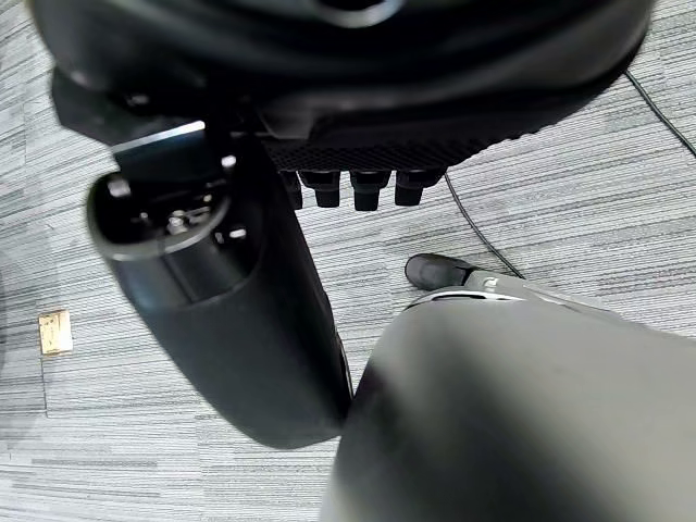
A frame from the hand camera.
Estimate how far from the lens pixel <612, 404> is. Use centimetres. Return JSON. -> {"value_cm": 7.8}
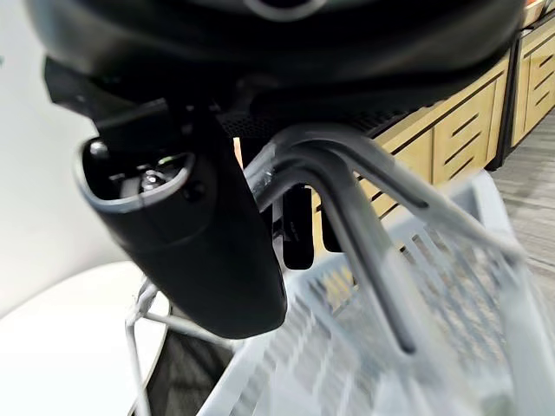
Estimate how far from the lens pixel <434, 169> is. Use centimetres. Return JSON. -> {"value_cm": 92.6}
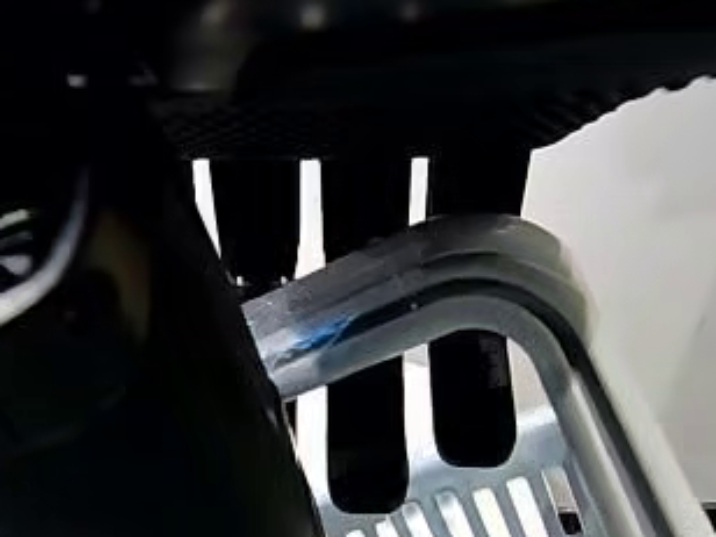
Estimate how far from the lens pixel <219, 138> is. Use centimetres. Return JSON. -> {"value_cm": 7.6}
